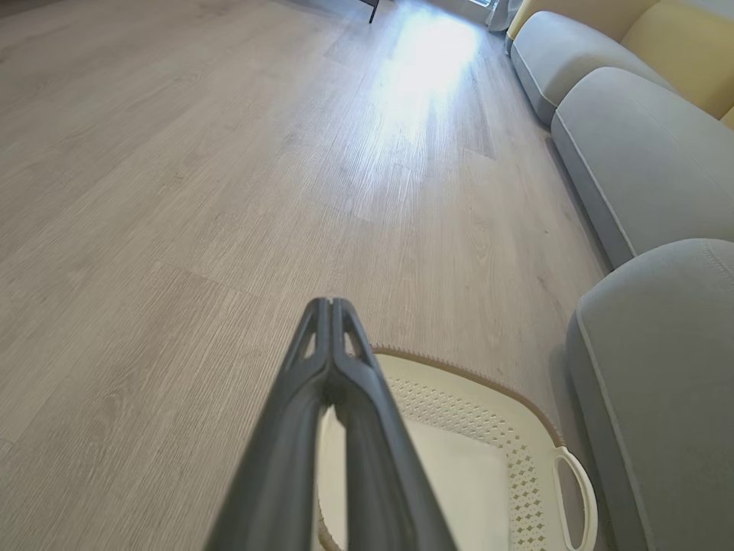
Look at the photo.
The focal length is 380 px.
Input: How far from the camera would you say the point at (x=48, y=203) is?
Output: 23.6 inches
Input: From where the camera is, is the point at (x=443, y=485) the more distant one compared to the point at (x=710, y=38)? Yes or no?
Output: no
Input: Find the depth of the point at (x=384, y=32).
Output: 81.3 inches
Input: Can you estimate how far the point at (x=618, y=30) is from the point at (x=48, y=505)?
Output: 135.1 inches
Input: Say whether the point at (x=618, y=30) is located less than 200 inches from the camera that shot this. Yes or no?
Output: yes
